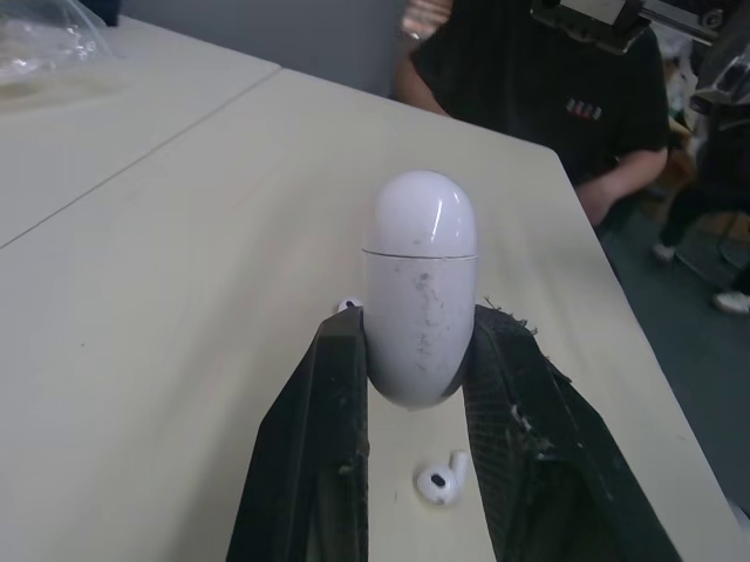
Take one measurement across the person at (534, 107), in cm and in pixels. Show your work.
Real size: about 54.7 cm
Edges: (395, 76), (668, 138)
Size in the image = sqrt((668 - 395)^2 + (138 - 76)^2) = 280 px
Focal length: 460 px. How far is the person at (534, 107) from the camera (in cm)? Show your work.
Distance = focal length * real size / size in the image = 460 * 54.7 / 280 = 89.9 cm
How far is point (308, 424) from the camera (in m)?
0.065
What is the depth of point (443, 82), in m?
0.899
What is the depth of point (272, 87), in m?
0.570
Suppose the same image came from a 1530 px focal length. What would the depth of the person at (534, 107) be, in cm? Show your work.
Distance = focal length * real size / size in the image = 1530 * 54.7 / 280 = 298.9 cm
